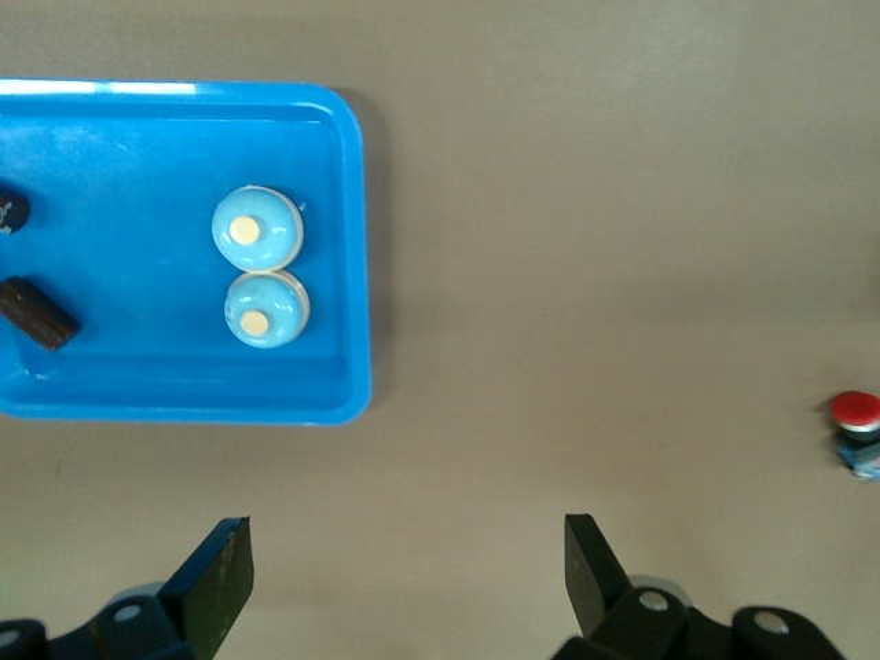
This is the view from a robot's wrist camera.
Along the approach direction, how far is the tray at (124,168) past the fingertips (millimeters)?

257

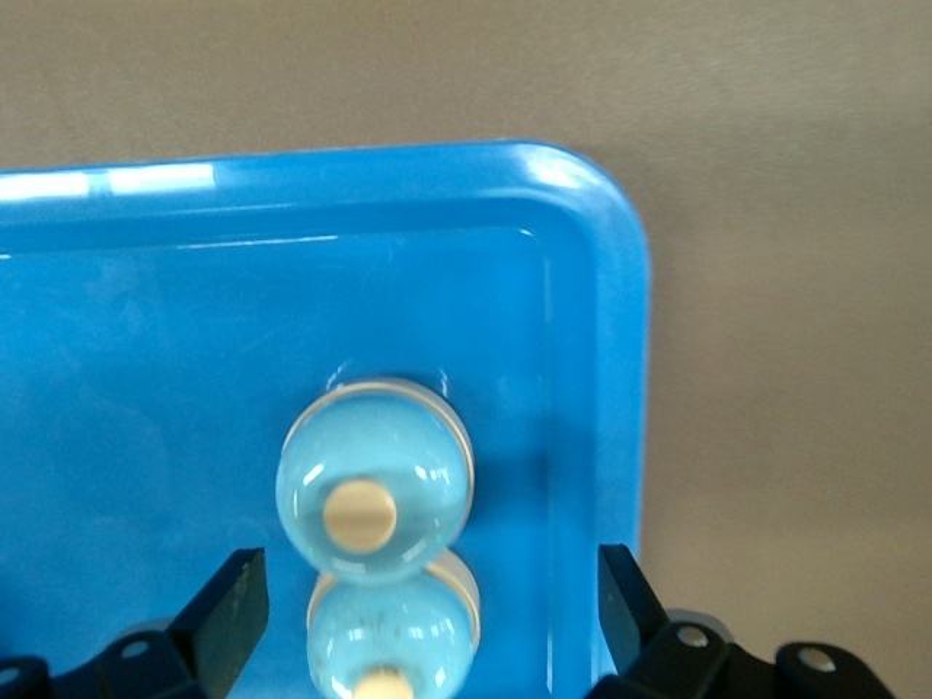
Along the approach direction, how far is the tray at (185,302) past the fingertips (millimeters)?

29

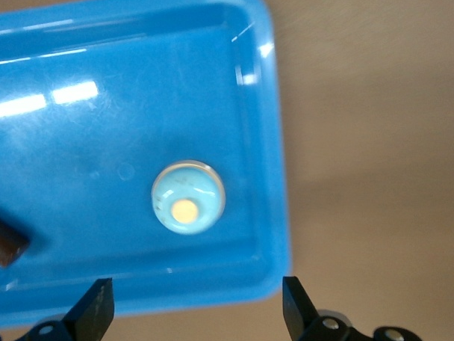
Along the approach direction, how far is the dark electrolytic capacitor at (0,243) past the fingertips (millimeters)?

104

